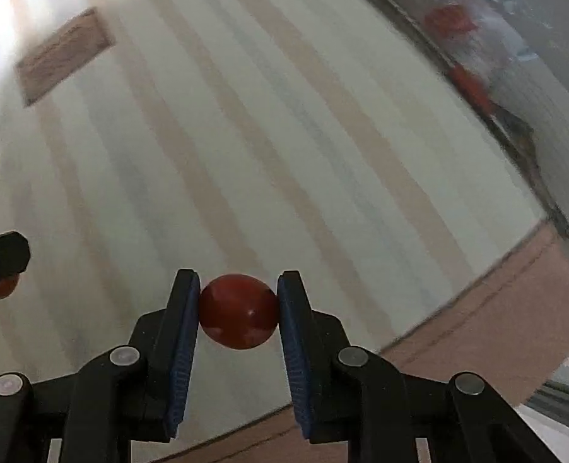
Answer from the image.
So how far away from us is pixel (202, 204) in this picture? 0.182 m
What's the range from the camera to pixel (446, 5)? 0.303 m
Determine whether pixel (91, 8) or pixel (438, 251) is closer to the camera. pixel (438, 251)
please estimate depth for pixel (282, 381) 0.166 m
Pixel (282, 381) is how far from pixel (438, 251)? 0.090 m
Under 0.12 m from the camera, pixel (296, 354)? yes
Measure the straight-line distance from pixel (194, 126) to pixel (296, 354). 0.138 m
